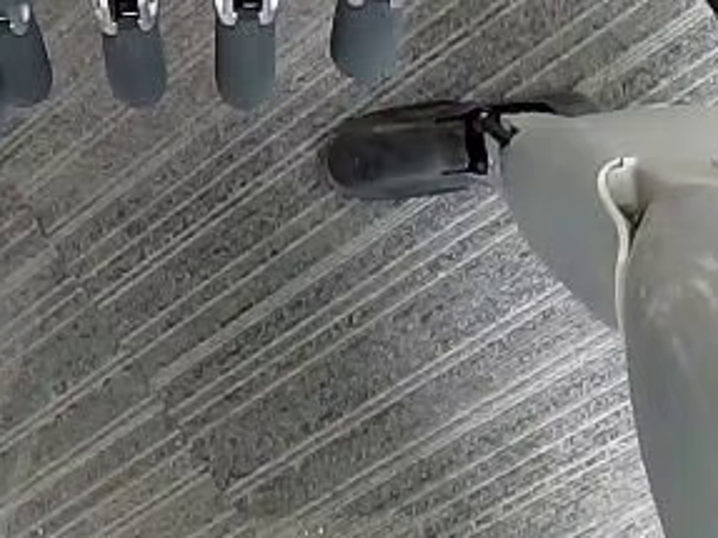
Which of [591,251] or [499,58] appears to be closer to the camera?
[591,251]

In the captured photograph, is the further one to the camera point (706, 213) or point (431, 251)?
point (431, 251)

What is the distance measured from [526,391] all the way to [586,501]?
96mm

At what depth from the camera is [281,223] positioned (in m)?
0.632

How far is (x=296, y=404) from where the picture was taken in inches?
26.39

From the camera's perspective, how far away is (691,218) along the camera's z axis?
25.7 centimetres

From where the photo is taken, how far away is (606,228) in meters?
0.303

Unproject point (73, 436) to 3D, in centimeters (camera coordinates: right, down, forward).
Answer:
(-25.3, 15.2, 69.3)

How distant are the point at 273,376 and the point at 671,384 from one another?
1.567 feet

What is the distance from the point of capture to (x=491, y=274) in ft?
2.082

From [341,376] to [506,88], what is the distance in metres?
0.258

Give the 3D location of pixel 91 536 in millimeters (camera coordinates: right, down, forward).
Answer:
(-242, 244, 717)

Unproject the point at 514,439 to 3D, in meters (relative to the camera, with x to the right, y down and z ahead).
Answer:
(0.114, 0.128, 0.667)

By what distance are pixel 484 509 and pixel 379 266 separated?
20.9 cm

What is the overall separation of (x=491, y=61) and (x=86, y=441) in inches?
18.36

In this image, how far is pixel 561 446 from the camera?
66.7 cm

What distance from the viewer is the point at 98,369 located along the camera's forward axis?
0.674 m

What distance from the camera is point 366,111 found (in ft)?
1.987

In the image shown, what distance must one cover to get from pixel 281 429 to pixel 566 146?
15.26 inches

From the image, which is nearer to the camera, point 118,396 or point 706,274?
point 706,274

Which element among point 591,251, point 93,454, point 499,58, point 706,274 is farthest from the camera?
point 93,454

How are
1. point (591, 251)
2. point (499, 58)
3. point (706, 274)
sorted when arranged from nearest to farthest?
point (706, 274) < point (591, 251) < point (499, 58)

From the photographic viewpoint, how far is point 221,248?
0.640 meters
